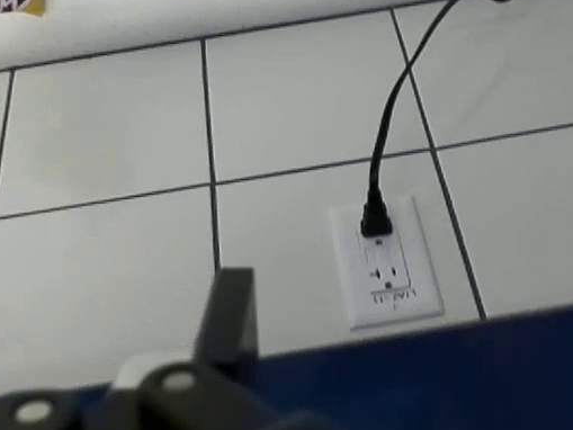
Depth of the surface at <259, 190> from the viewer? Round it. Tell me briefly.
The range from the camera to the surface at <259, 190> is 74 cm.
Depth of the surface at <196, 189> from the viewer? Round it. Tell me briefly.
The range from the camera to the surface at <196, 189> is 75 cm.
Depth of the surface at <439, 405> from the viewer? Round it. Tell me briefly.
The range from the camera to the surface at <439, 405> is 23 cm.
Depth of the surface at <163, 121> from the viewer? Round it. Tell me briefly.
The range from the camera to the surface at <163, 121> is 81 cm.
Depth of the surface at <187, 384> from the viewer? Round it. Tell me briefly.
The range from the camera to the surface at <187, 384> is 11 cm.
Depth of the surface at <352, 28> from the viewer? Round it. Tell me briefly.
The range from the camera to the surface at <352, 28> is 86 cm.
